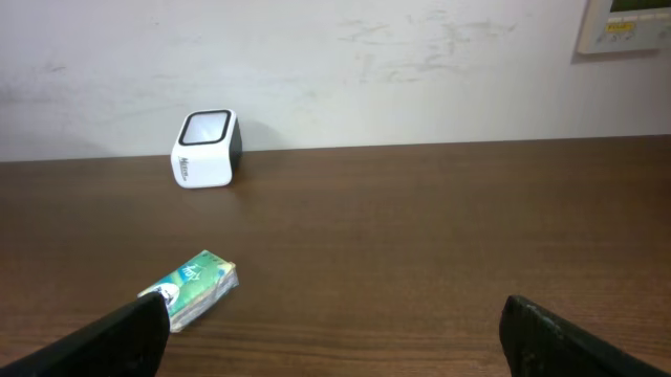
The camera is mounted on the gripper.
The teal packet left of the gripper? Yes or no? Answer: yes
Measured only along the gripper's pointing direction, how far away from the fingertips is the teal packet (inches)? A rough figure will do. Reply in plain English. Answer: About 7 in.
